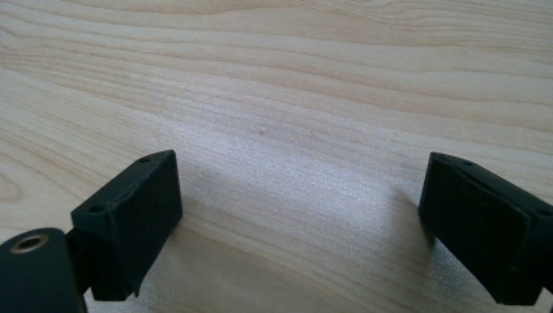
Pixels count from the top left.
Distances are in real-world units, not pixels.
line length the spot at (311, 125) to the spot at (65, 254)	9 cm.
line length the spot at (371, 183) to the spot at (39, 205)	12 cm.
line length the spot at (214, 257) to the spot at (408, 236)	7 cm.
